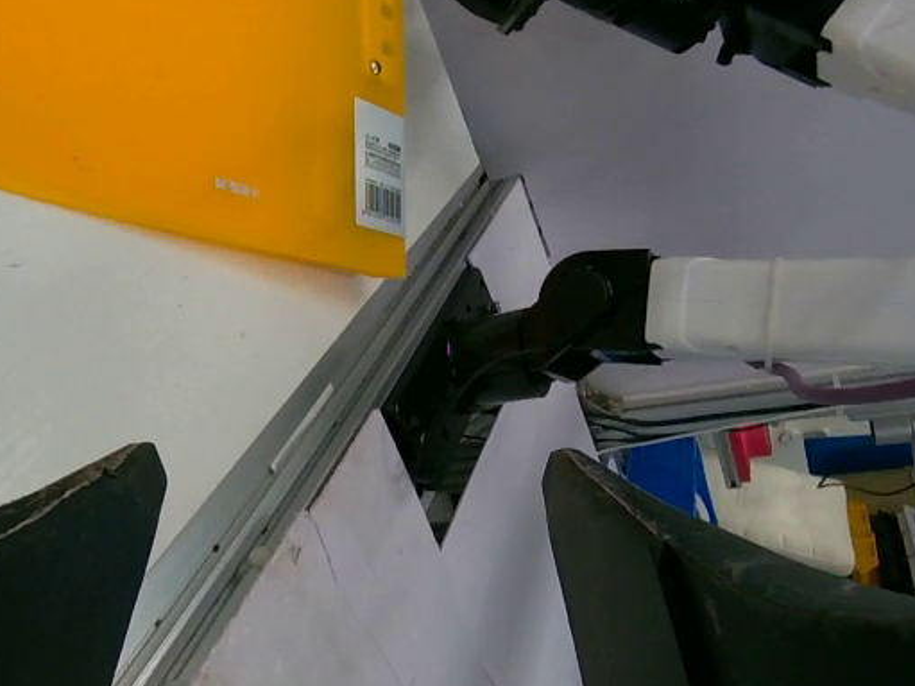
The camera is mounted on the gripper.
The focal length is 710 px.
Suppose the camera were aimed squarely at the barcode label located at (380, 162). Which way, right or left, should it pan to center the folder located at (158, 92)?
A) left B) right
A) left
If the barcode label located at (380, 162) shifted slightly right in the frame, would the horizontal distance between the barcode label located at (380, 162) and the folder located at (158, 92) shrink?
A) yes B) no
B) no
